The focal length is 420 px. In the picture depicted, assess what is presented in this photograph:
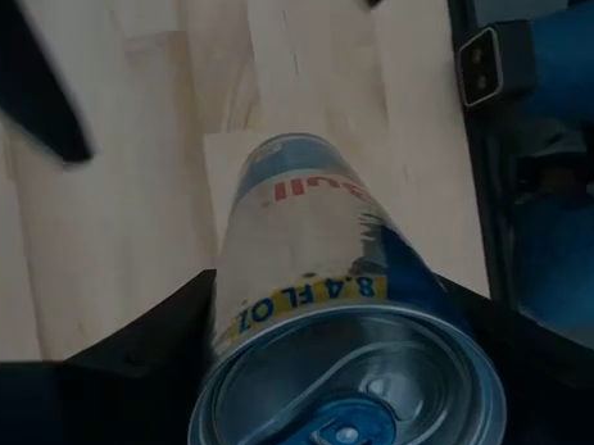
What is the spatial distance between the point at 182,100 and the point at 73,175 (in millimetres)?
96

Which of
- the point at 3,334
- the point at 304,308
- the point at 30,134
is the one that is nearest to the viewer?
the point at 304,308

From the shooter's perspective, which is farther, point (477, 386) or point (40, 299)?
point (40, 299)

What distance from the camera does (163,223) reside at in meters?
0.302

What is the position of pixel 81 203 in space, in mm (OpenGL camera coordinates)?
(-157, 14, -298)

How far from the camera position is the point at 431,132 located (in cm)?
31.6

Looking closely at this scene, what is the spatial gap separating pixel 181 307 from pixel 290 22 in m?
0.282

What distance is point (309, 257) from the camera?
0.250ft

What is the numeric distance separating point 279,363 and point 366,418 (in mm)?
18

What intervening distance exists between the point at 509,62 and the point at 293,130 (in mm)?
149

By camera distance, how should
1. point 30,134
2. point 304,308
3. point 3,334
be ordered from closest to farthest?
point 304,308 < point 30,134 < point 3,334

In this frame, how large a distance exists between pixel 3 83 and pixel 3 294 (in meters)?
0.260

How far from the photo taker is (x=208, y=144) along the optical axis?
0.999 feet

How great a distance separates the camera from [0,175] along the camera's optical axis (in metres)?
0.295

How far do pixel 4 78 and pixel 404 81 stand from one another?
0.906 ft

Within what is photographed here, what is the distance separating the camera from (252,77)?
0.307m

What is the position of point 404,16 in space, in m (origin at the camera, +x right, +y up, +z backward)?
(0.082, 0.157, -0.315)

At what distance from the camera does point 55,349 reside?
0.295 metres

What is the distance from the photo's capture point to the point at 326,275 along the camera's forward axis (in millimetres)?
70

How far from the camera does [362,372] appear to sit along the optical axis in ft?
0.227

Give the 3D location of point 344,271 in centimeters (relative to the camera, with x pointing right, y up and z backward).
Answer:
(0.8, -0.8, -7.1)

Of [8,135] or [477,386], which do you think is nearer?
[477,386]
